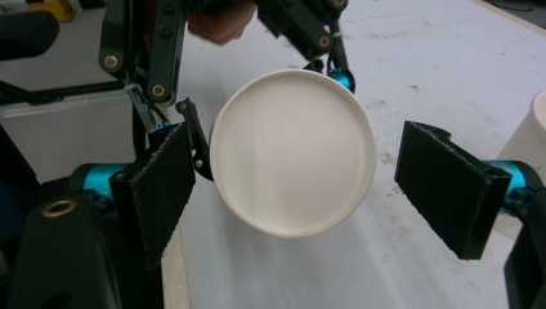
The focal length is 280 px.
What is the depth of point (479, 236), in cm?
6.8
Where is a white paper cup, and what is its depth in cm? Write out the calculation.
Position in the image: (292, 144)
Edge pixels: (266, 75), (319, 233)
Apparent span = √((319 - 266)² + (233 - 75)²) = 167 px
Physical span ≈ 5.9 cm
Distance from the camera = focal length · physical span / apparent span = 280 · 5.9 / 167 = 9.9 cm
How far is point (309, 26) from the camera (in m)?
0.134
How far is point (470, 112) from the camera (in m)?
0.276
